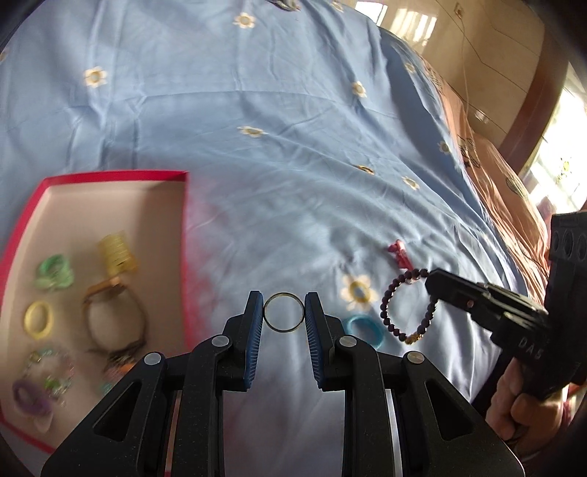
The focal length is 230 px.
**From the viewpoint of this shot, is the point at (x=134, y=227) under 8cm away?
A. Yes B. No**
B

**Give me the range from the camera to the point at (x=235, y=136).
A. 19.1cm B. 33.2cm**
B

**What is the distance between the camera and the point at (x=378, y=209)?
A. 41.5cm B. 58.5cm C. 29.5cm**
C

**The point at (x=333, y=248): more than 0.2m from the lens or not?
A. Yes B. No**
A

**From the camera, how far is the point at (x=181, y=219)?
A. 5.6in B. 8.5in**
B

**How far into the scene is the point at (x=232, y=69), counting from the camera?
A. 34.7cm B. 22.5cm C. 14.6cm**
A

